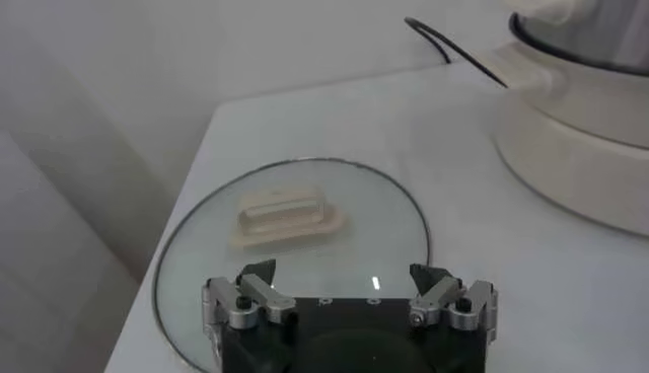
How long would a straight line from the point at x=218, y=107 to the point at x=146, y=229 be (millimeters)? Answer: 377
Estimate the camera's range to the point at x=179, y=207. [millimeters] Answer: 405
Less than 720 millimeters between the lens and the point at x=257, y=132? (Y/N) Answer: Y
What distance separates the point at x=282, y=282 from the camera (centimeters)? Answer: 30.0
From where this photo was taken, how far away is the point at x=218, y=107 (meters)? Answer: 0.613
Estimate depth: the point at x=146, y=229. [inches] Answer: 31.0
